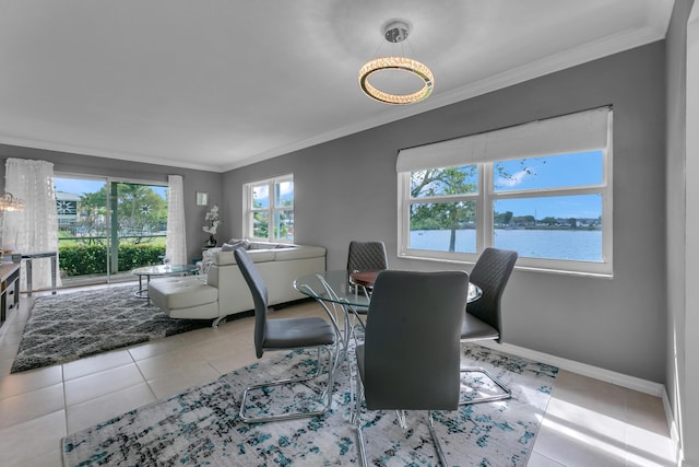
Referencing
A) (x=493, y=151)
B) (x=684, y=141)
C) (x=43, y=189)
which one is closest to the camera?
(x=684, y=141)

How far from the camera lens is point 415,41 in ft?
7.21

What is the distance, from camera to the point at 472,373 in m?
2.37

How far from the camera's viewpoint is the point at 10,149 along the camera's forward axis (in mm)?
4684

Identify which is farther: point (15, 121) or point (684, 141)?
point (15, 121)

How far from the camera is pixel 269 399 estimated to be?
2006 millimetres

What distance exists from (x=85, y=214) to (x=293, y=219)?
3.82m

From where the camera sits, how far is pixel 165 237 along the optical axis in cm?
631

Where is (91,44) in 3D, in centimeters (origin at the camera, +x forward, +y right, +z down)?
(224, -186, -136)

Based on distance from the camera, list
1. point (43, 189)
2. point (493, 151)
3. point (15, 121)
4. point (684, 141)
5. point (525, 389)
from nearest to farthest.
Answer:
point (684, 141)
point (525, 389)
point (493, 151)
point (15, 121)
point (43, 189)

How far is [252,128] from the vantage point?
166 inches

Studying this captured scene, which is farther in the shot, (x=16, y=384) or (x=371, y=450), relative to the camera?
(x=16, y=384)

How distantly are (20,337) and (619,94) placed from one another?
5.49 m

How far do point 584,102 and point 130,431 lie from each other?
144 inches

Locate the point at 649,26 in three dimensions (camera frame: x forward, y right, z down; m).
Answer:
(2.03, 1.96, -1.35)

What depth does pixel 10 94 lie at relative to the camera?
3.07 m

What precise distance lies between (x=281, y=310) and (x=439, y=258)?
215 centimetres

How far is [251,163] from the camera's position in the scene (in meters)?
6.07

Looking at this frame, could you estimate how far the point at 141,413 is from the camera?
183 cm

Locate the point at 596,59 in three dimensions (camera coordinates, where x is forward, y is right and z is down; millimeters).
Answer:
(2279, 1816, -1275)

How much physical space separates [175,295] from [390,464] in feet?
8.58

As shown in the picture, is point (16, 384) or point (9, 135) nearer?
point (16, 384)

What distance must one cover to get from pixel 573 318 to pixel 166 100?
427 centimetres
